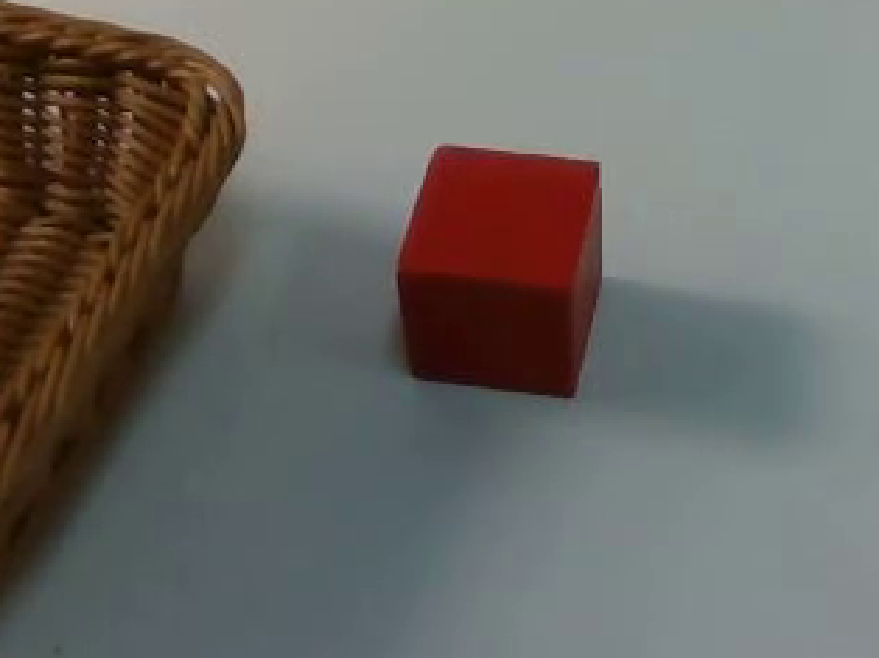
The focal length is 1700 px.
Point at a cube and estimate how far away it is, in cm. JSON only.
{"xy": [496, 270], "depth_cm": 46.0}
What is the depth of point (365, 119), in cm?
57.4
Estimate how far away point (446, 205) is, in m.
0.476
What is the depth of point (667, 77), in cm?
58.5
